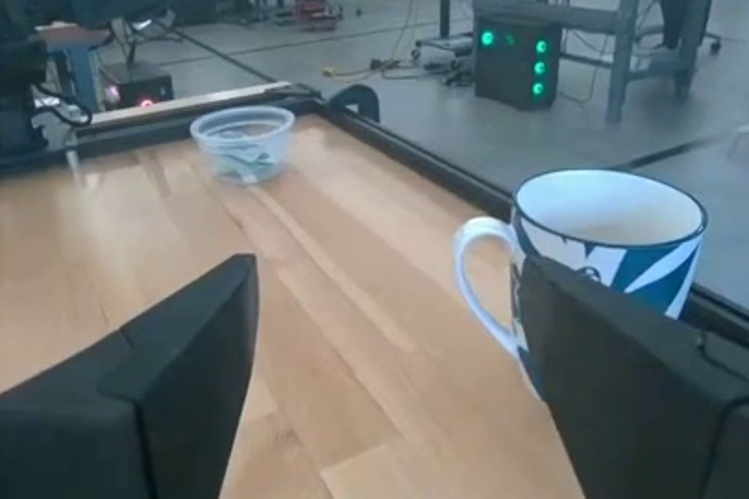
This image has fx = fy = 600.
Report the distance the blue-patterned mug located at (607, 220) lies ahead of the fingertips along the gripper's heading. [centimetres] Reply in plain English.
Along where the gripper points, the separation between its tips and the blue-patterned mug located at (607, 220) is 20.4 cm.
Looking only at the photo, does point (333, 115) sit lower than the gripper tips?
No.
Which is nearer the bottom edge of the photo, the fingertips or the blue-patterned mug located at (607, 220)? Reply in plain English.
The fingertips are nearer the bottom of the photo than the blue-patterned mug located at (607, 220).
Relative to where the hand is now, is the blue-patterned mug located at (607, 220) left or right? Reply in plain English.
To grasp the blue-patterned mug located at (607, 220), the jaws have to slide right.
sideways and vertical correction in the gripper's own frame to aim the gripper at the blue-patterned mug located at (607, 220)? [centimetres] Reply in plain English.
To line the gripper up with the blue-patterned mug located at (607, 220) in its own frame, it should move 13.7 cm right and 6.9 cm down.
